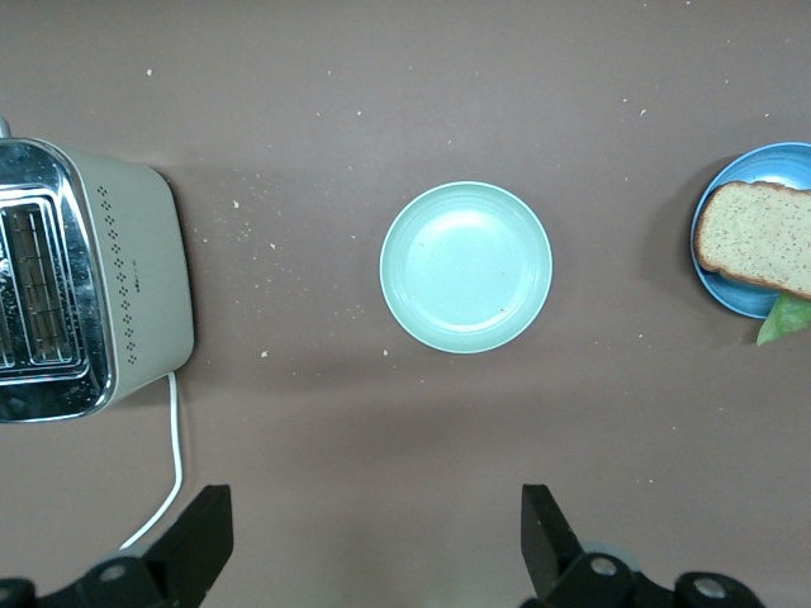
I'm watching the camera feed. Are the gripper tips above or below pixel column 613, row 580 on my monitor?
above

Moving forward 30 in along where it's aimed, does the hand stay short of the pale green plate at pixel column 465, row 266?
no

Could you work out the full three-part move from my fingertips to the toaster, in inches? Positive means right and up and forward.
-10.5, 1.9, 10.3

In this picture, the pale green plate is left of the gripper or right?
right

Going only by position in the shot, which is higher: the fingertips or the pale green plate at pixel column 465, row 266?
the pale green plate at pixel column 465, row 266

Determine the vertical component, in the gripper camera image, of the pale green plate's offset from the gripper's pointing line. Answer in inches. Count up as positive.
3.0

